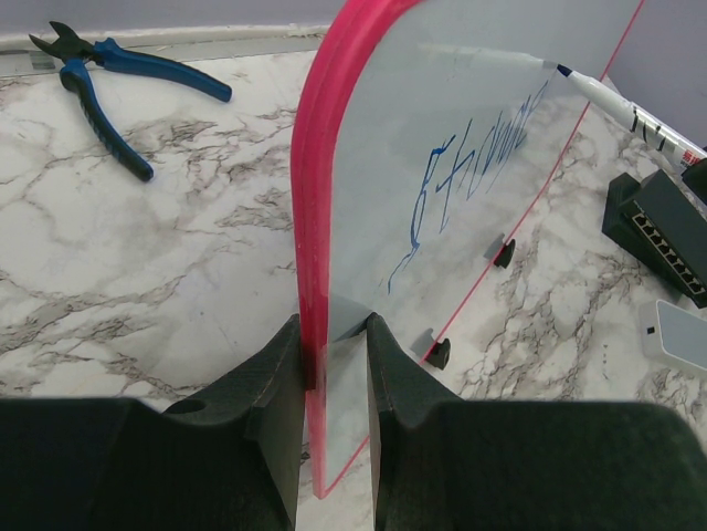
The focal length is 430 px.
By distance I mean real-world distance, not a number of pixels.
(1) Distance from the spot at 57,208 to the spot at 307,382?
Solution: Best guess: 27.6 cm.
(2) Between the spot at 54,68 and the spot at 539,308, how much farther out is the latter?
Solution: I'd say 11.1 cm.
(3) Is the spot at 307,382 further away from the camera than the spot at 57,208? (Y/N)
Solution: N
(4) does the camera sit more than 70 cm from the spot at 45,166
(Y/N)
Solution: N
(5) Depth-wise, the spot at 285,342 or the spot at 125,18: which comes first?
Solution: It's the spot at 285,342.
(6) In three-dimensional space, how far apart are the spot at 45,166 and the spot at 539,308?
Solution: My estimate is 46.0 cm.
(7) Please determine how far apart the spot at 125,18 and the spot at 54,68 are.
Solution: Close to 7.9 cm.
